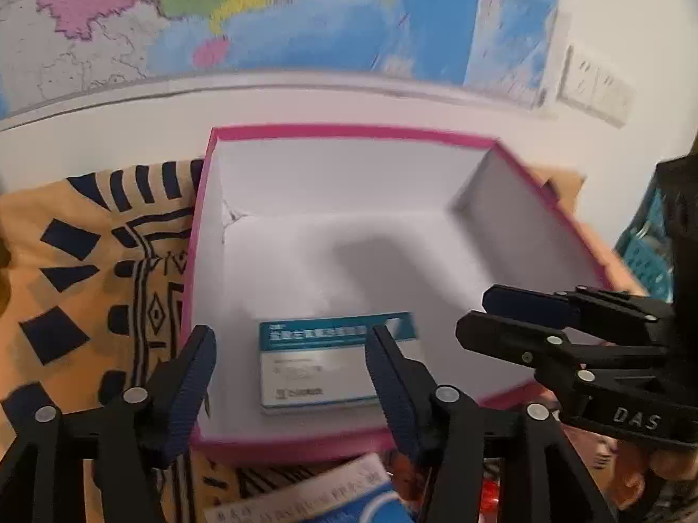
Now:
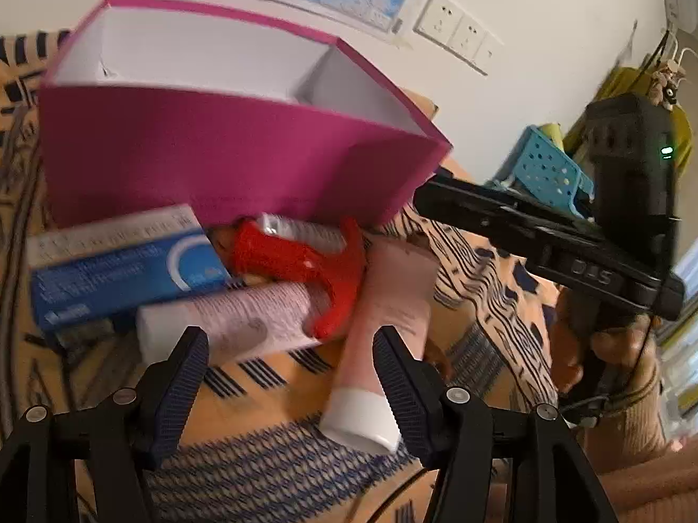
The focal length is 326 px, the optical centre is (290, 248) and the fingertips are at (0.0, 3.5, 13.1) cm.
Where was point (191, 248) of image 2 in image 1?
[381, 507]
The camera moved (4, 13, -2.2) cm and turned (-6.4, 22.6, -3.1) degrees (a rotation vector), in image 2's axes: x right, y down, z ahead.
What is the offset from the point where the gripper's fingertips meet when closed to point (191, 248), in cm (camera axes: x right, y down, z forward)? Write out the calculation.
Match in image 1: (381, 507)
Lens distortion: too large to triangulate
Depth by eye ~ 17.9 cm
Right of the camera ~ -5.6 cm
Down from the camera ~ 0.0 cm
From the fingertips = (right, down, depth) - fingertips = (-5.6, 0.0, 17.9) - (0.0, 3.5, 13.1) = (-5.6, -3.5, 4.8) cm
Would closing now pinch that exact spot? no
